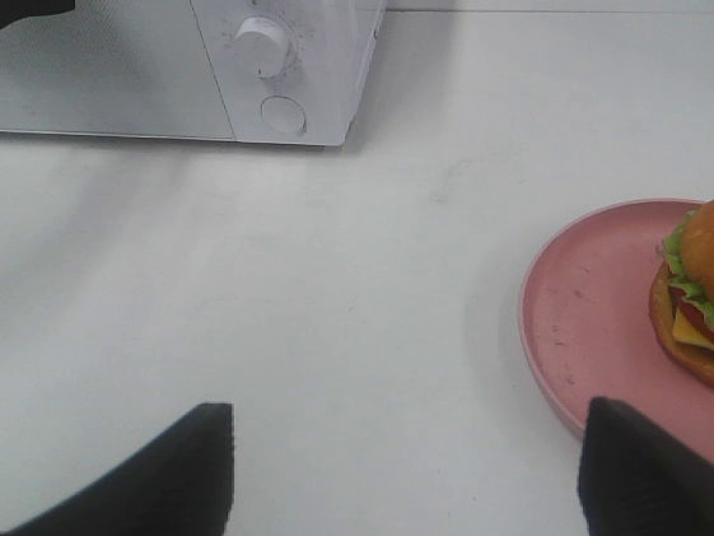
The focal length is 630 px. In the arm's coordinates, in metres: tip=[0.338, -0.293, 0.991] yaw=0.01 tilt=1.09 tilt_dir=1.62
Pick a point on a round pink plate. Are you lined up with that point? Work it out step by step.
Round pink plate: at (597, 317)
Spot straight below the gripper: below the image
Offset right in the image ≈ 0.117 m
Offset up in the image ≈ 0.200 m
Image right, in the arm's axes = (cos(yaw), sin(yaw)) = (cos(0.01), sin(0.01)) = (1.000, 0.010)
Image up, in the arm's axes = (-sin(yaw), cos(yaw)) = (-0.010, 1.000)
Move = offset right × image right + offset up × image up = 0.117 × (1.000, 0.010) + 0.200 × (-0.010, 1.000) = (0.115, 0.201) m
New position = tip + move = (0.338, -0.293) + (0.115, 0.201) = (0.453, -0.092) m
Distance to move = √(0.115² + 0.201²) = 0.232 m
Lined up (within 0.02 m)? 0.232 ≥ 0.02, so no
